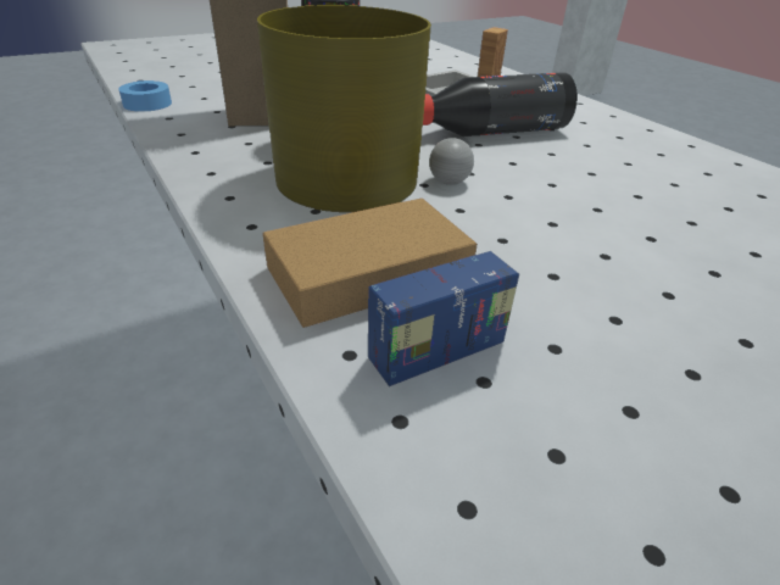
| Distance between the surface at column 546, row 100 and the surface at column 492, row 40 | 17 centimeters |
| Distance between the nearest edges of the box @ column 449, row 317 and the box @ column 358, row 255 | 4 centimeters |
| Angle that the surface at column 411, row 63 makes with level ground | 90° |
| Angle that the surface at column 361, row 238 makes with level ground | 0° |
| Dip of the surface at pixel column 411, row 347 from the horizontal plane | 90° |
